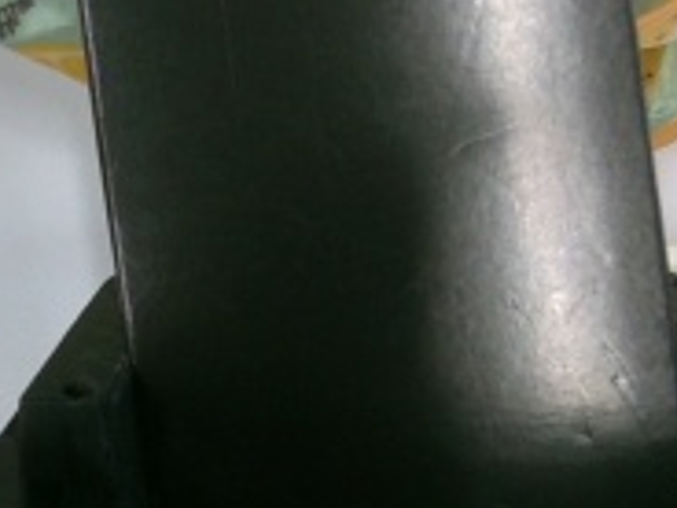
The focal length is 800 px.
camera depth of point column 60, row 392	7.3 centimetres.
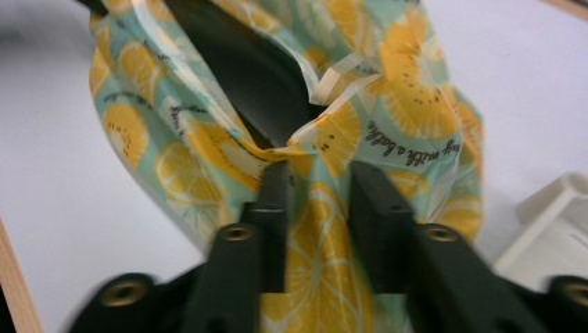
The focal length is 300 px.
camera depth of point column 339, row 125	11.3 centimetres.
